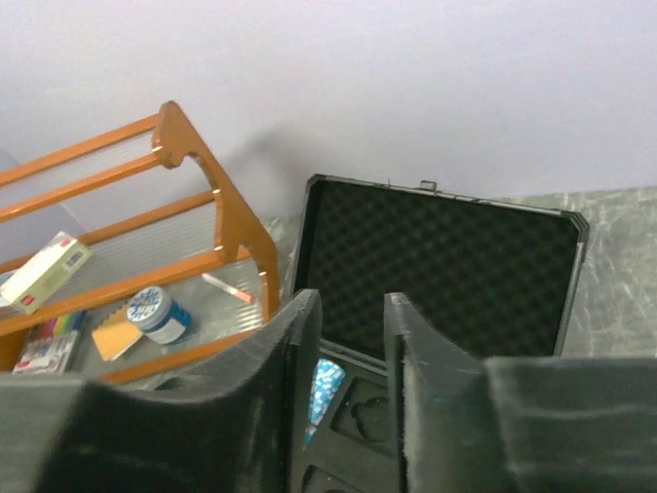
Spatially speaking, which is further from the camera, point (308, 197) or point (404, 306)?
point (308, 197)

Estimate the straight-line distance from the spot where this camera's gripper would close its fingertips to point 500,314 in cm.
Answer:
35.9

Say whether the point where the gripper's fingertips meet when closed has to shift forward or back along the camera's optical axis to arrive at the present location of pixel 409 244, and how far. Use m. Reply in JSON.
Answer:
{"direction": "forward", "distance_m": 0.364}

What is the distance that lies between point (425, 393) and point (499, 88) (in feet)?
1.861

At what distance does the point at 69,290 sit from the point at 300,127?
398 millimetres

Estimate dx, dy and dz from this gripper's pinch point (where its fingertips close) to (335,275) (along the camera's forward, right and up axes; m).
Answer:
(0.429, 0.001, -0.020)

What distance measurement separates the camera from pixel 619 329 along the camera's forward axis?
496 mm

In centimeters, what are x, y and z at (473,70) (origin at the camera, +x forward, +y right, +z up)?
(53.2, 17.9, 21.7)

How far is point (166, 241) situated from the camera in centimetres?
64.8

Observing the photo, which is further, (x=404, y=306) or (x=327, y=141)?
(x=327, y=141)

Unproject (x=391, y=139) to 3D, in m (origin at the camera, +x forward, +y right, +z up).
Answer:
(0.648, 0.094, 0.158)

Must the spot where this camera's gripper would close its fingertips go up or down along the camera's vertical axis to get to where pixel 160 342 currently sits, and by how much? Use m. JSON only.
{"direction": "down", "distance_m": 0.128}

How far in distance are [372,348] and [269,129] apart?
1.202 ft

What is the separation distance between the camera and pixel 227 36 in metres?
0.584

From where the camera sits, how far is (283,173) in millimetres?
760

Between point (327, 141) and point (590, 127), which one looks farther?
point (327, 141)

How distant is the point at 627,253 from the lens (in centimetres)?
54.8

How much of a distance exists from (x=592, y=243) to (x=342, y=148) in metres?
0.385

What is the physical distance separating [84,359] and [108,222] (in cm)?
35.1

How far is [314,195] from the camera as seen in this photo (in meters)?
0.575

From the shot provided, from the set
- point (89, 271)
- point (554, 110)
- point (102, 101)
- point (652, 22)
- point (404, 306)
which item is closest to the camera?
point (404, 306)

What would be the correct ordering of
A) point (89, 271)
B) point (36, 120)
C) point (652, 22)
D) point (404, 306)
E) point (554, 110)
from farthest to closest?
point (36, 120) → point (89, 271) → point (554, 110) → point (652, 22) → point (404, 306)

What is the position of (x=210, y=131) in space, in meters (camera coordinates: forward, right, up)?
(0.724, -0.185, 0.182)

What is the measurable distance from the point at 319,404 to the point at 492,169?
41.2cm

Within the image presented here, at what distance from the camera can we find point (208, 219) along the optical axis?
64.9 cm

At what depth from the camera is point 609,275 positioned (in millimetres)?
540

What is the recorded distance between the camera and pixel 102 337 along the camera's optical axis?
75.7 centimetres
